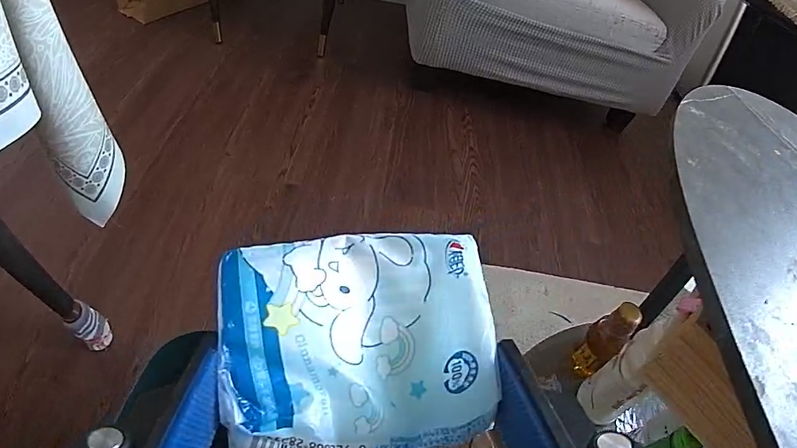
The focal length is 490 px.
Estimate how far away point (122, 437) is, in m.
0.07
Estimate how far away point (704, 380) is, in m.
0.27
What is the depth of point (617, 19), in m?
0.90
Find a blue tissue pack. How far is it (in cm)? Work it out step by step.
Pixel: (359, 348)
Edges: (218, 353), (495, 353)
Size in pixels = 495 − 218 = 277 px
Physical size ≈ 6.7 cm
Depth = focal length × physical size / size in pixels = 490 × 6.7 / 277 = 11.9 cm
